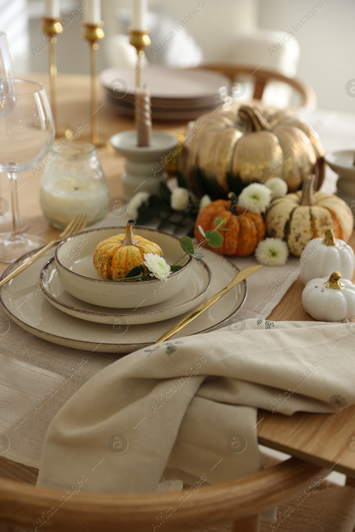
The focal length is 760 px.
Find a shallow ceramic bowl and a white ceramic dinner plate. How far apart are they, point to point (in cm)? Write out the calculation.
Shallow ceramic bowl: pixel (113, 291), depth ≈ 89.3 cm
White ceramic dinner plate: pixel (129, 314), depth ≈ 88.6 cm
Difference in the image plane ≈ 3.3 cm
Depth difference = 89.3 - 88.6 = 0.7 cm
Total distance = √(difference in the image plane² + depth difference²) = √(3.3² + 0.7²) = 3.4 cm
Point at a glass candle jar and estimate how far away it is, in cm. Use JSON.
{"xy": [73, 185], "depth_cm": 117.4}
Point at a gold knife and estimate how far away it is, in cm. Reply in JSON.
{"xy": [208, 303], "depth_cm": 94.3}
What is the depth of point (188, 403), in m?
0.824
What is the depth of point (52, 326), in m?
0.905
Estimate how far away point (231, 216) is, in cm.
111.6
